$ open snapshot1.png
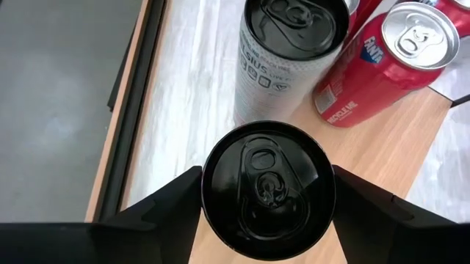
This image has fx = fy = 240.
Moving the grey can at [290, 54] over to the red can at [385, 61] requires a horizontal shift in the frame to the right.
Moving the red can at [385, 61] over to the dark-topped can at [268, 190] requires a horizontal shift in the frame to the left.
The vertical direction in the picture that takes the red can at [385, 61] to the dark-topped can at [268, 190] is down.
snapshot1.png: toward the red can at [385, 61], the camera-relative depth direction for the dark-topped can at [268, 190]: farther
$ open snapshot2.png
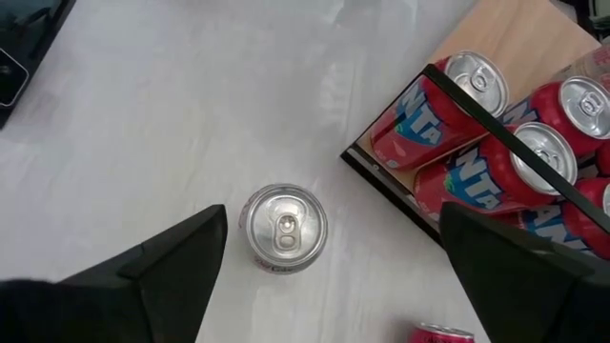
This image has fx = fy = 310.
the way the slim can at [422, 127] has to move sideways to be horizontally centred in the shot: left.
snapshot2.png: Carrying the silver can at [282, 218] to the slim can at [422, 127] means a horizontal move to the right in the frame.
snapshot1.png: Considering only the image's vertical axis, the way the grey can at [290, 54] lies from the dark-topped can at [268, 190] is up.
